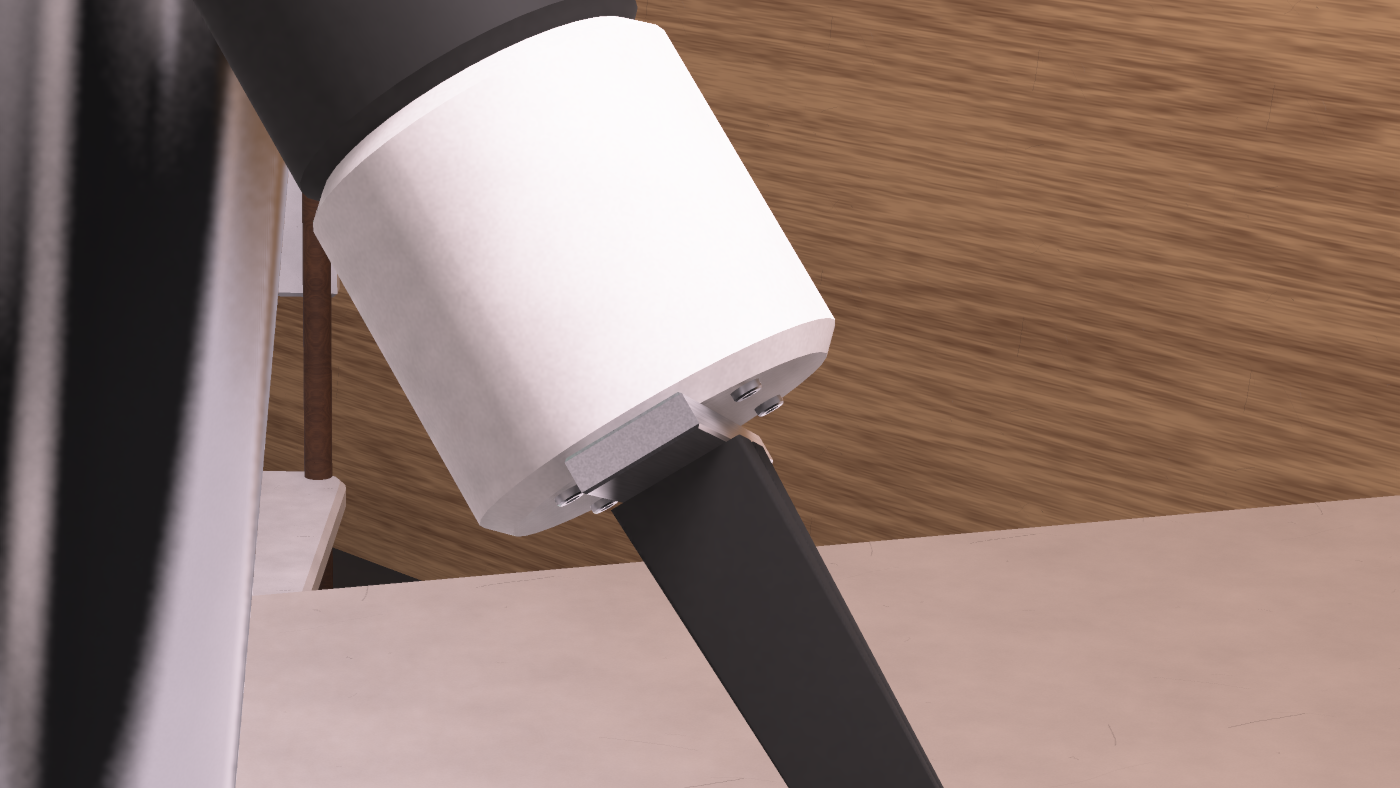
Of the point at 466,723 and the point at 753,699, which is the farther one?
the point at 466,723

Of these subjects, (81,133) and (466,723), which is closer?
(81,133)

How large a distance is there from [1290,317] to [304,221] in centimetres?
100.1

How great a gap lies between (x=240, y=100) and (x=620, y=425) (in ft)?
0.623

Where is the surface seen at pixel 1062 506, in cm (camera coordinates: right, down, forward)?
(40.1, 12.4, 320.4)

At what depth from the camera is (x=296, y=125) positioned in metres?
0.455

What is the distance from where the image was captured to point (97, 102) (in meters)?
0.575

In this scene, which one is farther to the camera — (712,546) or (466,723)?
(466,723)

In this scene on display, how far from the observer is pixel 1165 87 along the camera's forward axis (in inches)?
118.64

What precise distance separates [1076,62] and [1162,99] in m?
0.116

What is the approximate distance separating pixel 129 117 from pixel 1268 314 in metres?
2.495

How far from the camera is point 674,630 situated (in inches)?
57.51

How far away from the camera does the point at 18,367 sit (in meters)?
0.596

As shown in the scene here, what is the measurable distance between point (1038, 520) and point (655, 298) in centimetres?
282.6

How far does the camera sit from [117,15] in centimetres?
56.9

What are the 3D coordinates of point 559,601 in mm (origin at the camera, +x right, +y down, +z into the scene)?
(-73, 107, 1498)

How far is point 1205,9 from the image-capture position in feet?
9.720

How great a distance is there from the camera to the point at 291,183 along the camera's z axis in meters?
2.832

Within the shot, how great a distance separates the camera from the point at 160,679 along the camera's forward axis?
2.082ft

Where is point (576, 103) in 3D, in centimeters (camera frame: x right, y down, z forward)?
(-1.9, -4.4, 44.1)

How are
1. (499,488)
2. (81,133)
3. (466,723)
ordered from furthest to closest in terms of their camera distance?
(466,723)
(81,133)
(499,488)

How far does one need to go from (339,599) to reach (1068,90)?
1764 mm

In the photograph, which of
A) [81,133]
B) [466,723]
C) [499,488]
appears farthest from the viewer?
[466,723]
